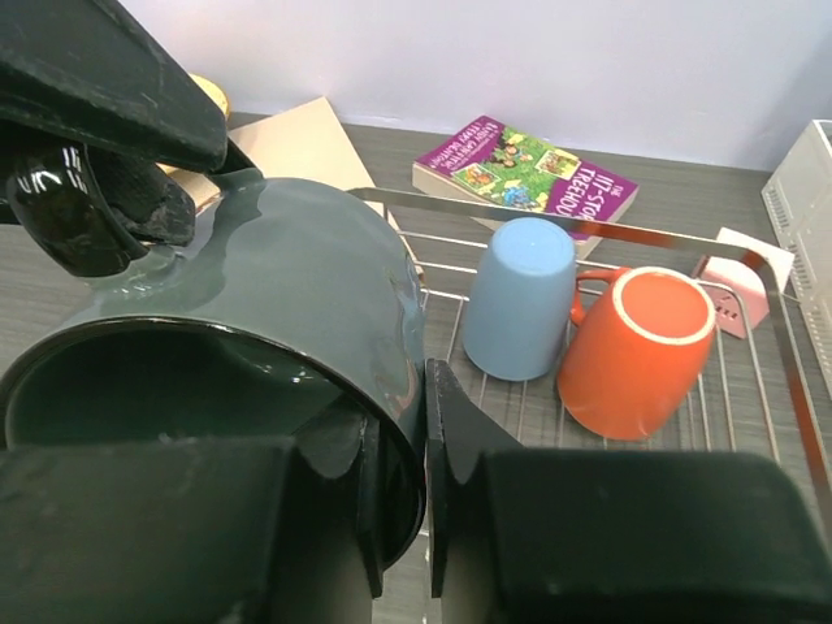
What distance separates the glossy orange cup at [637, 354] from the camera?
28.8 cm.
What distance separates the light-blue cup at [524, 285] from the camera?
31.0 cm.
I'm about to grab the glossy orange cup at [637, 354]. How wide is it?
7.6 cm.
open gripper how much for the light-blue cup at [524, 285]?
6.5 cm.
What size is the light-blue cup at [524, 285] along its longest edge?
12.1 cm.
